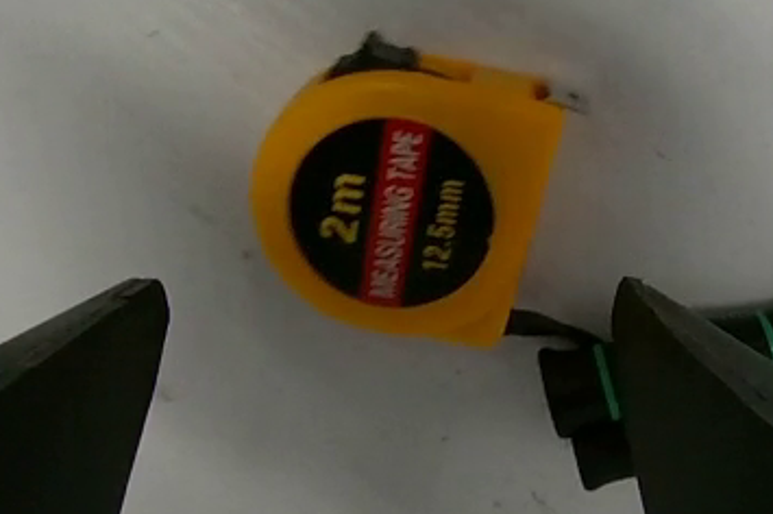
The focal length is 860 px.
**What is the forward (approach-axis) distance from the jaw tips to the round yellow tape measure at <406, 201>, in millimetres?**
22

